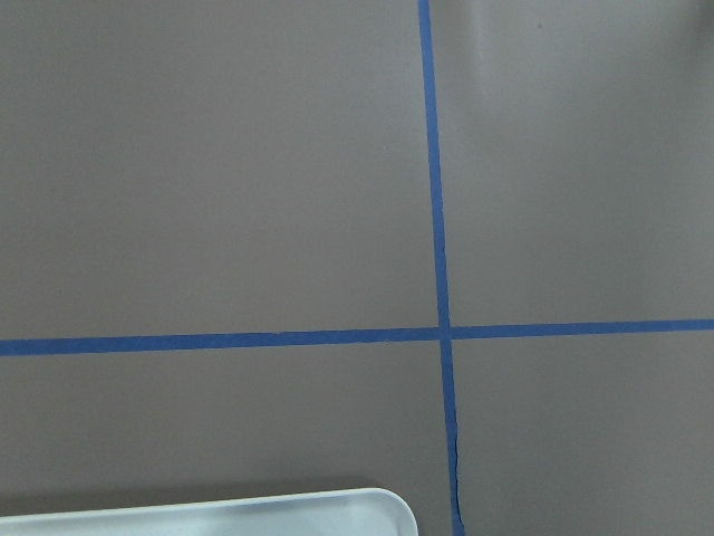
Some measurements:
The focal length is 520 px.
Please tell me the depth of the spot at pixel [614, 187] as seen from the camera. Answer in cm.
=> 48.2 centimetres
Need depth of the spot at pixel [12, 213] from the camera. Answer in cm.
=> 33.7 centimetres
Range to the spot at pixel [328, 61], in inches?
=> 16.5 inches
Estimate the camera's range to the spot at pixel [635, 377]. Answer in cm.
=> 45.5 centimetres
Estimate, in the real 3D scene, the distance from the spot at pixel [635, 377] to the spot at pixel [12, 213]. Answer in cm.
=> 50.0 centimetres
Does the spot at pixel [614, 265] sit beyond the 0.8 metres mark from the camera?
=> No
